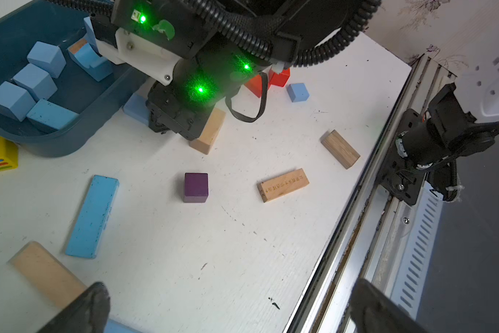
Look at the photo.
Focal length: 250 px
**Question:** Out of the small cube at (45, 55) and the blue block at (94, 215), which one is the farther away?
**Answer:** the small cube

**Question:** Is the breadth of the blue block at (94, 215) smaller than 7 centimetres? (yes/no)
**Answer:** yes

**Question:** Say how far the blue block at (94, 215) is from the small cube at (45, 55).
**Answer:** about 22.1 centimetres

